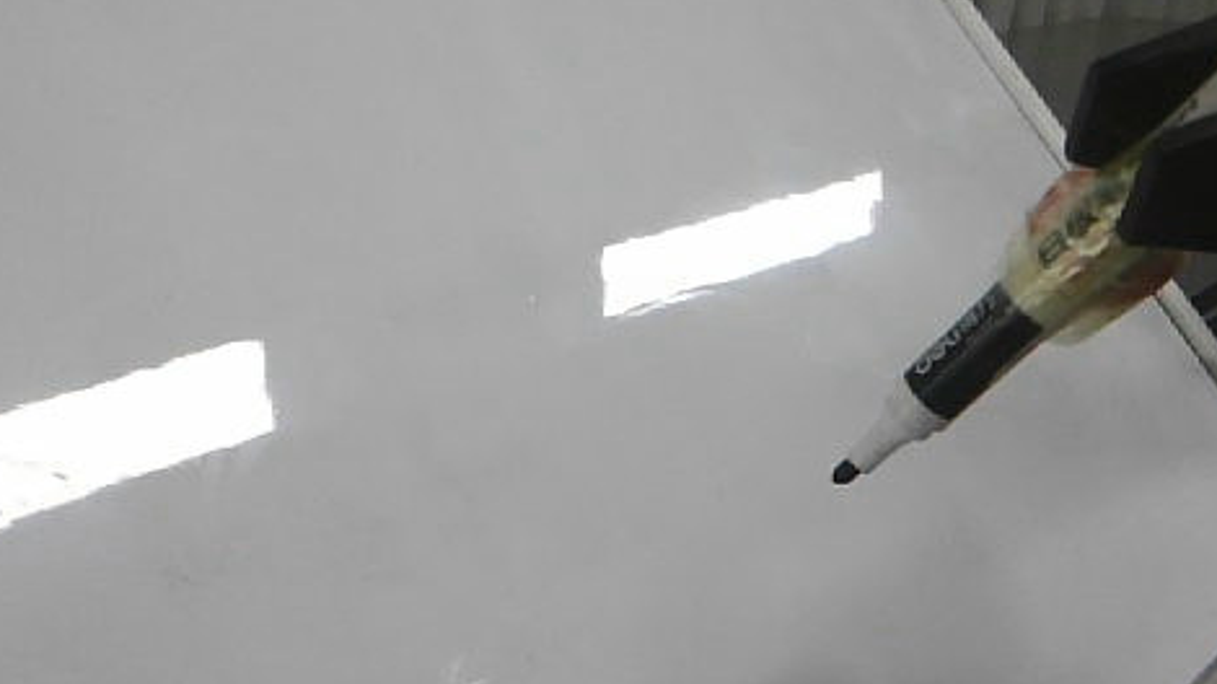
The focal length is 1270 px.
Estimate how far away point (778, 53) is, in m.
0.471
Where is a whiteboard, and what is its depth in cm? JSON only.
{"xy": [257, 465], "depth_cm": 29.0}
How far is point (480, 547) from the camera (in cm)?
31.3
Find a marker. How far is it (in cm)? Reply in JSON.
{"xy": [1075, 275], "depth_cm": 24.7}
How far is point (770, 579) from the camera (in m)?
0.359
